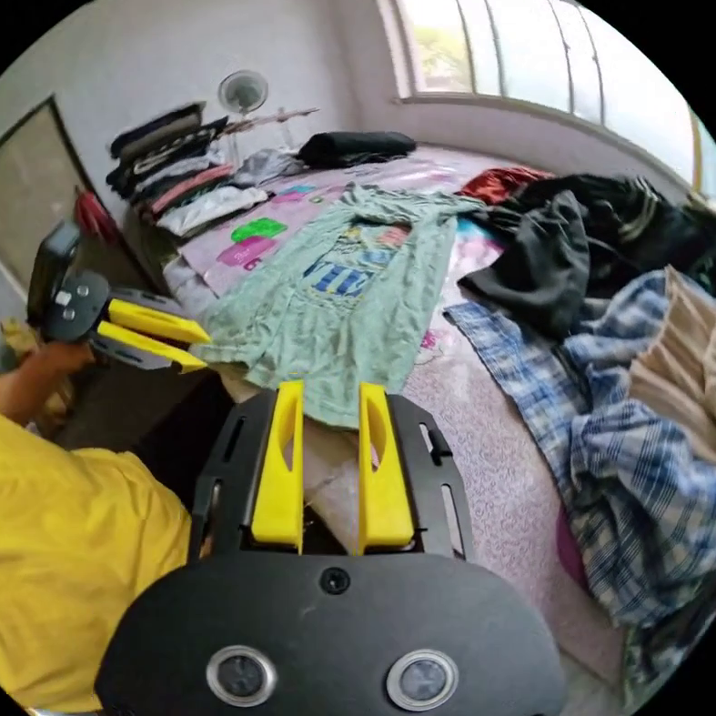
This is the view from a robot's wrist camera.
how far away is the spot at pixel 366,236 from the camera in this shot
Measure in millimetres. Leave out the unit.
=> 702
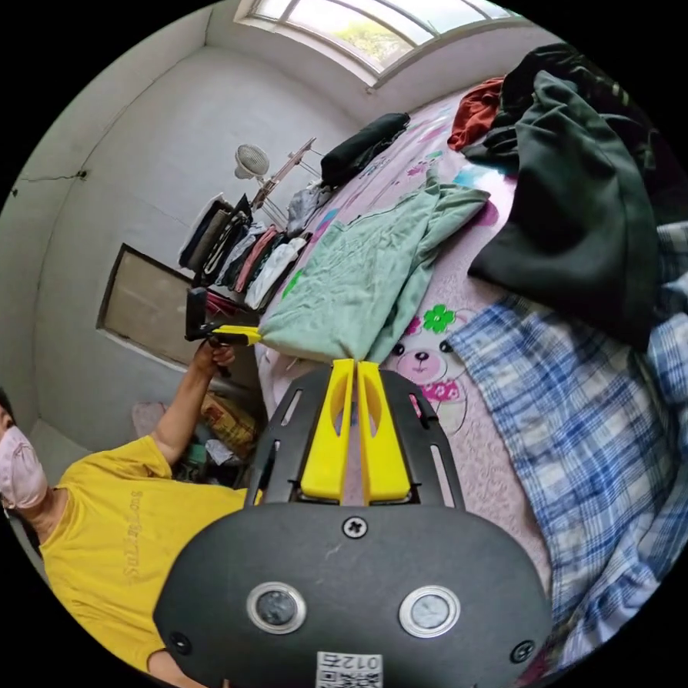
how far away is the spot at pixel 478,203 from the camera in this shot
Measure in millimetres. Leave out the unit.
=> 307
